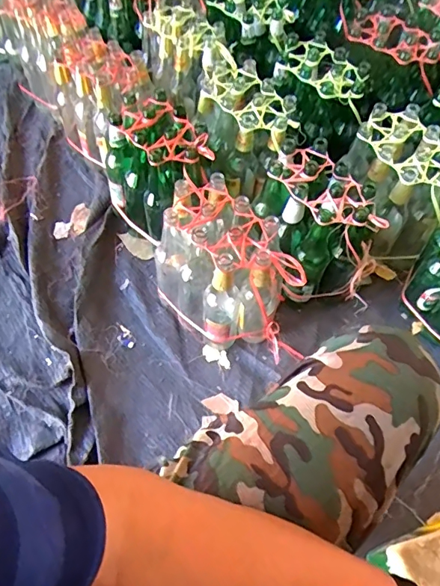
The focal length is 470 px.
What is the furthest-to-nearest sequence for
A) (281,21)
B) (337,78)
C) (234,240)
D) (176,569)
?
(281,21), (337,78), (234,240), (176,569)

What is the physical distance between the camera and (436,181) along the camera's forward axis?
0.874m

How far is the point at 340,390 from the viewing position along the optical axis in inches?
16.12

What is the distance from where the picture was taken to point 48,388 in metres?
0.909

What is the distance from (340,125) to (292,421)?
86.1 cm

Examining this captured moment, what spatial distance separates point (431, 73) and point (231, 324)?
0.754 m

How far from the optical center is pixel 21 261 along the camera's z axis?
1.053 m

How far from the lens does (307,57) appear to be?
1063mm

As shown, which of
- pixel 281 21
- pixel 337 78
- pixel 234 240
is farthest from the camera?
pixel 281 21

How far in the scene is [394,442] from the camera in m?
0.392

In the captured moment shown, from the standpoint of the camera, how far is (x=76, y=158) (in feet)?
4.092

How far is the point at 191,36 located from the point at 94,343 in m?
0.756

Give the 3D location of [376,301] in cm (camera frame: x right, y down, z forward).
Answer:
(33.8, 1.9, 100.9)

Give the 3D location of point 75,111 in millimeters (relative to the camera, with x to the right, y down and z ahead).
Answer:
(-350, -438, 1123)

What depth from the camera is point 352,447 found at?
1.269 feet

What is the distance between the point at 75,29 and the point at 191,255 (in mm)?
761

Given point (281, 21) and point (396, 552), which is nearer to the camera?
point (396, 552)

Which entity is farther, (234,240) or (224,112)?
(224,112)

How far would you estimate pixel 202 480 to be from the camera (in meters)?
0.402

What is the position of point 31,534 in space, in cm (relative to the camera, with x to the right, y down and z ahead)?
(-9.6, 12.3, 23.8)

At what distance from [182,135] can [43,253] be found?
0.420 m

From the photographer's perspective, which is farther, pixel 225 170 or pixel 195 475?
pixel 225 170

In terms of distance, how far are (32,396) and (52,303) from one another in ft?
0.676
